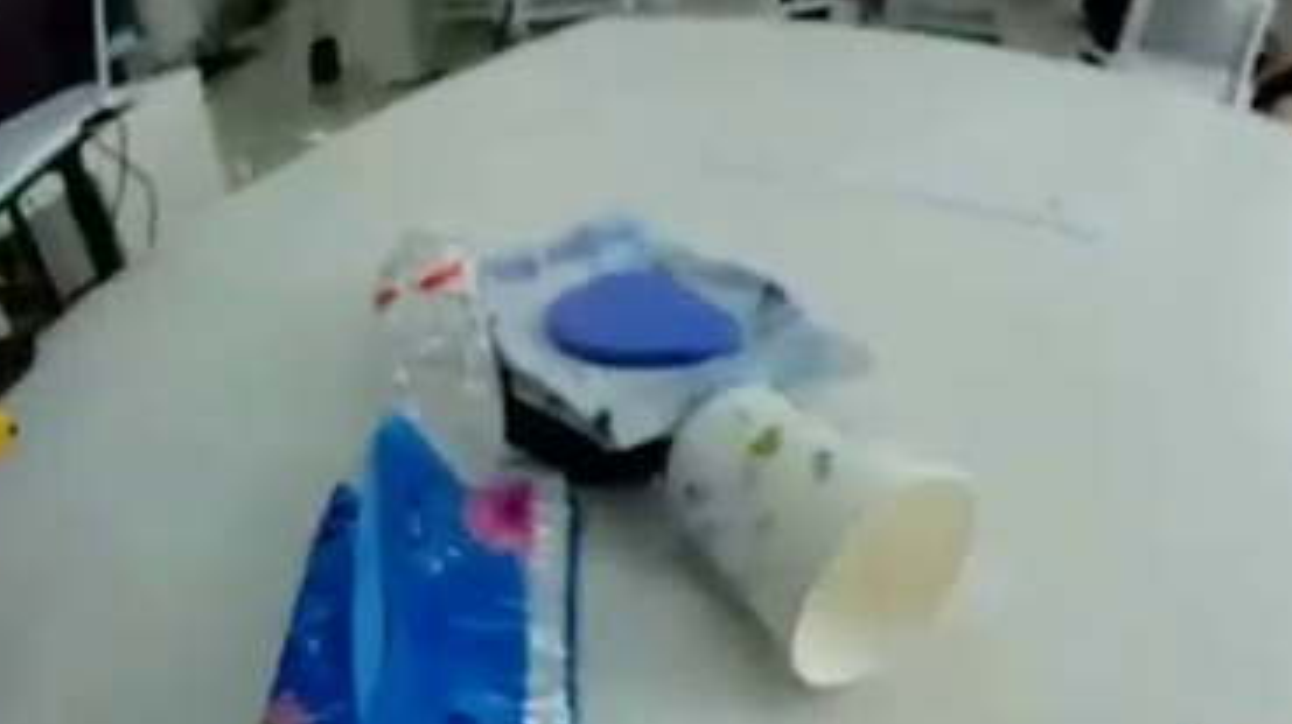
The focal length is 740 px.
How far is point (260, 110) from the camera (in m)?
3.569
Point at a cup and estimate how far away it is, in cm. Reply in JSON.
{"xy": [842, 533], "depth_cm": 18.0}
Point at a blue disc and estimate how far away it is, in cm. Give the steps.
Position in the image: (631, 320)
Edges: (547, 318), (733, 318)
Apparent size = 733 − 547 = 186 px
Real size ≈ 8.2 cm
Distance from the camera = focal length × real size / apparent size = 740 × 8.2 / 186 = 32.6 cm
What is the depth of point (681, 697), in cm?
21.2
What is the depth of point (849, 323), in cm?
36.0
